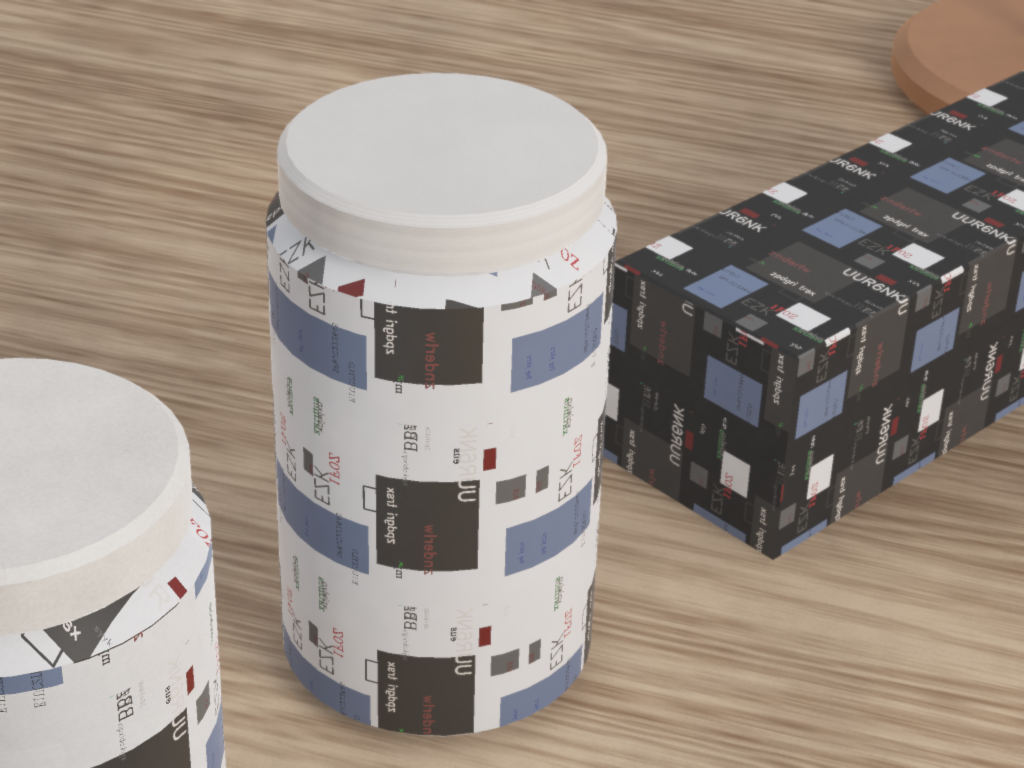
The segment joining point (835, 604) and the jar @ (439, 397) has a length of 163 mm.
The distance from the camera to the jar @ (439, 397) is 468 mm.
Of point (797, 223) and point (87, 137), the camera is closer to point (797, 223).
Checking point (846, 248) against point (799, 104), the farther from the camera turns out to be point (799, 104).
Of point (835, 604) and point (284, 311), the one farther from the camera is point (835, 604).
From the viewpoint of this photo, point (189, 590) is 401 mm away.
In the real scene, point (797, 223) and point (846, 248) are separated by 19 mm, point to point.
